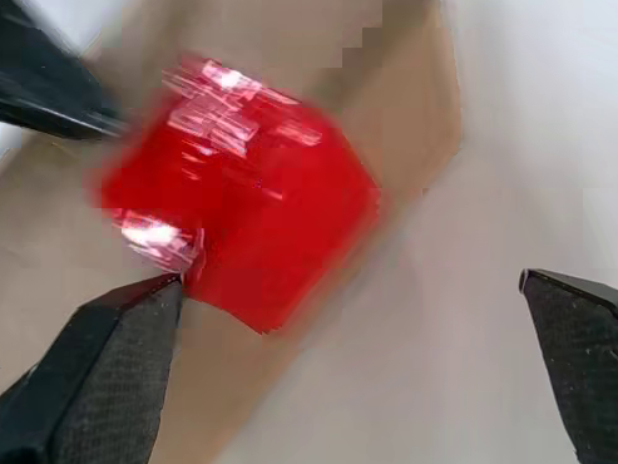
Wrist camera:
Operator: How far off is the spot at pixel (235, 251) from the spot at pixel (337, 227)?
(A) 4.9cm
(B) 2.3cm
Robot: (B) 2.3cm
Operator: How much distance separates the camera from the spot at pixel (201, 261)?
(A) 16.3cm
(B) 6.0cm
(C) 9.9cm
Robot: (C) 9.9cm
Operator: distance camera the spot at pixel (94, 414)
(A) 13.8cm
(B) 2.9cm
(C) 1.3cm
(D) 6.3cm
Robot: (D) 6.3cm
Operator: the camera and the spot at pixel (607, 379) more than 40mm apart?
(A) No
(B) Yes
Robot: (B) Yes
